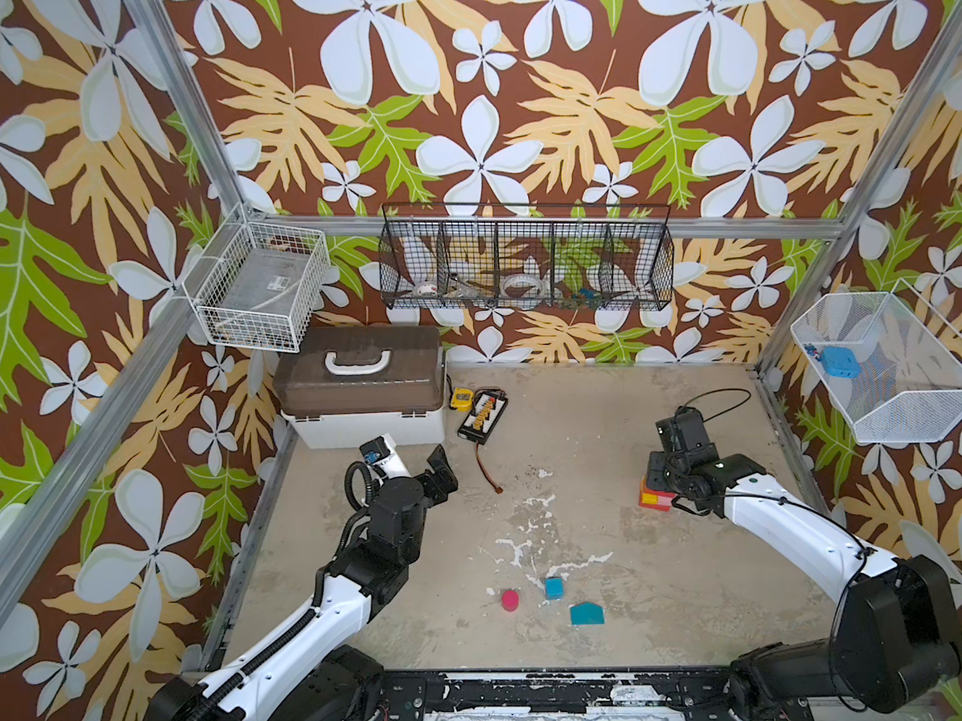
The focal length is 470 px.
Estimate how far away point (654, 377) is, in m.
1.209
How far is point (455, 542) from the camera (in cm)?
93.2
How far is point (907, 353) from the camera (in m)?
0.816
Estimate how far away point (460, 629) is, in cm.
83.1
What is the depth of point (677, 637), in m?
0.828
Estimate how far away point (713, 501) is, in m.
0.622
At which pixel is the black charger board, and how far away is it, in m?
(490, 403), 1.128 m
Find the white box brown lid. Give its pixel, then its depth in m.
(399, 380), 0.890 m
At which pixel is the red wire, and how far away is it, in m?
(498, 488), 1.001 m
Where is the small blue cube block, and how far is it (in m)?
(556, 588), 0.869 m
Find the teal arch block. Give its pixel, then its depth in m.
(583, 613), 0.851 m
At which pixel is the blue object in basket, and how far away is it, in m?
(842, 361), 0.874 m
